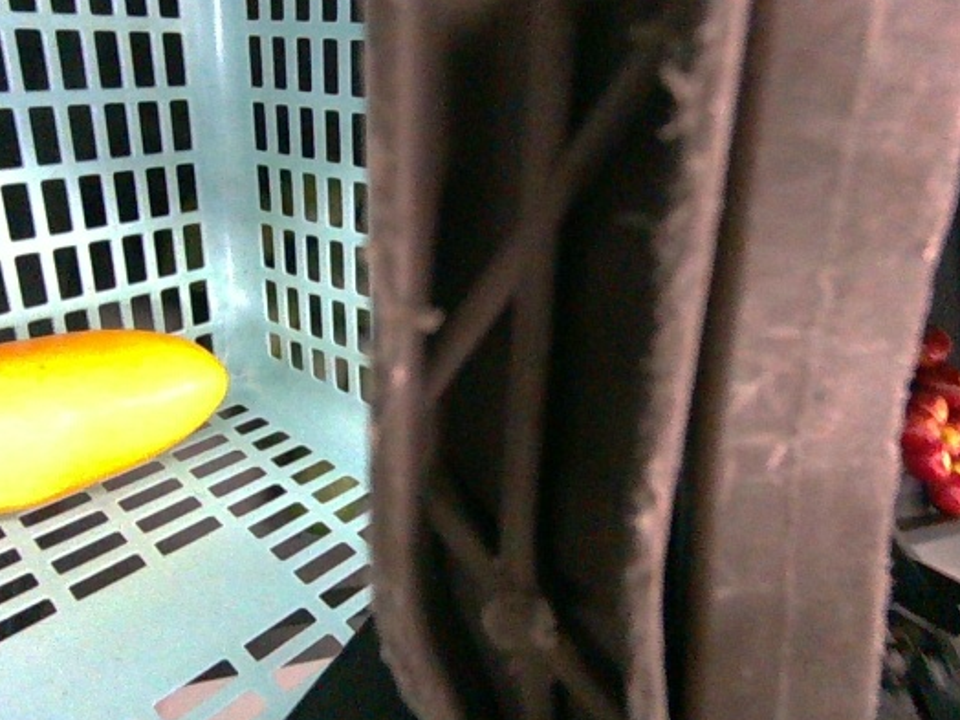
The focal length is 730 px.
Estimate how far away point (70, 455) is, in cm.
25.5
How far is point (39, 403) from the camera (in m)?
0.247
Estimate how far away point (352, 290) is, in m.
0.299
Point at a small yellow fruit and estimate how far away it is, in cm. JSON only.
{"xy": [15, 424], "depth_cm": 24.2}
